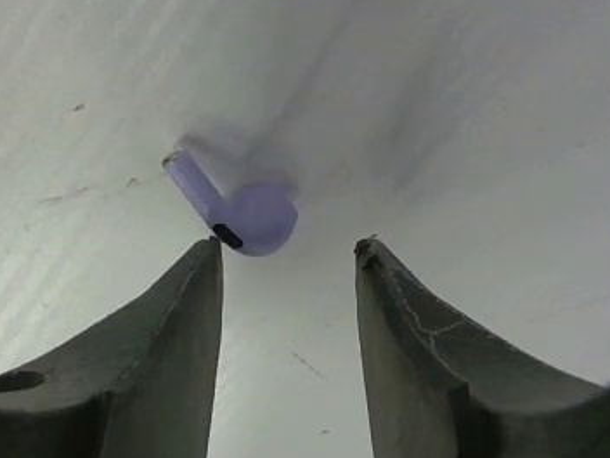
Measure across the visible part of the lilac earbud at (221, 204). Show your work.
Actual span ≈ 2.6 cm
Edge pixels: (182, 191), (292, 230)
Span in the image = sqrt((292 - 182)^2 + (230 - 191)^2) = 117 px
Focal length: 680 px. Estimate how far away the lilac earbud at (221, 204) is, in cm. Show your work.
Depth = focal length * actual span / span in the image = 680 * 2.6 / 117 = 15.1 cm
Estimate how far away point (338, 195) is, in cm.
15.5
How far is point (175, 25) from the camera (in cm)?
12.7
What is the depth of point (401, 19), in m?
0.13
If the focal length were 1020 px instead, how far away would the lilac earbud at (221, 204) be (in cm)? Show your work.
Depth = focal length * actual span / span in the image = 1020 * 2.6 / 117 = 22.7 cm
